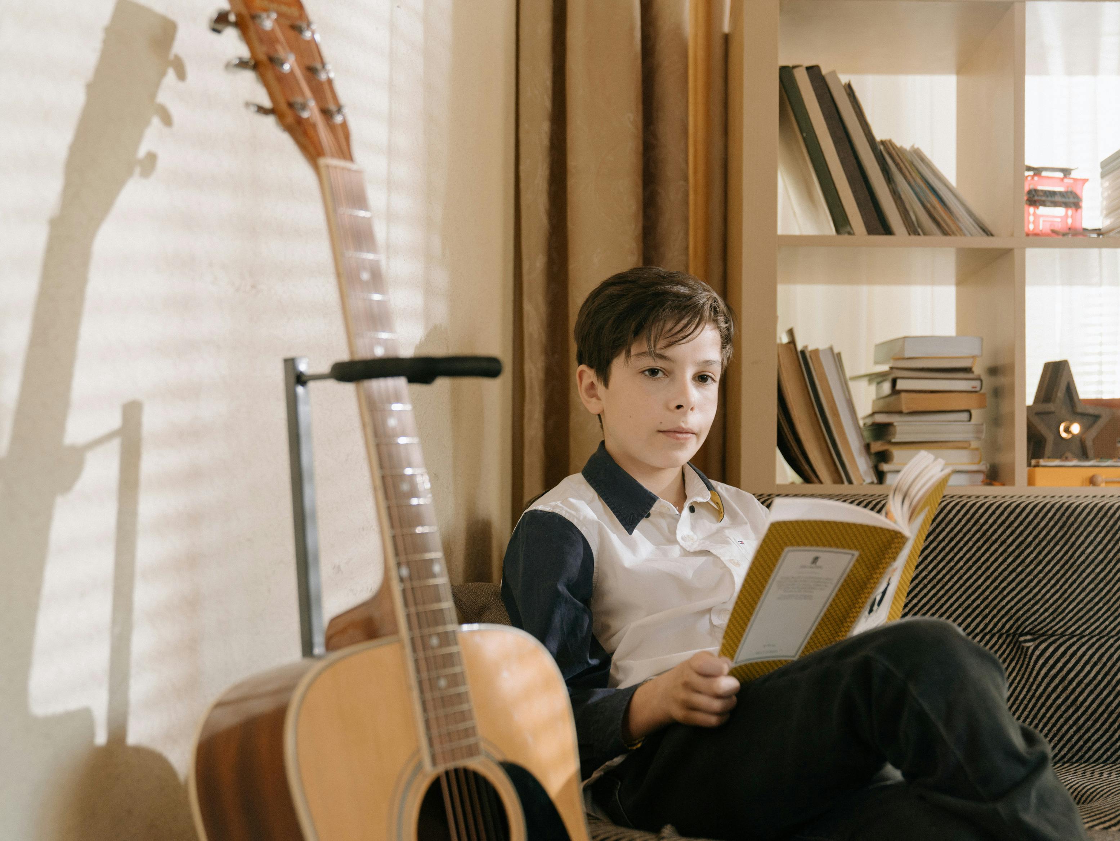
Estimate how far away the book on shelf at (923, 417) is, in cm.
157.3
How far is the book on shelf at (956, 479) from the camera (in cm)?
156.9
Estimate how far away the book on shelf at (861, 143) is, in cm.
159.9
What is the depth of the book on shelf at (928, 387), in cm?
157.8
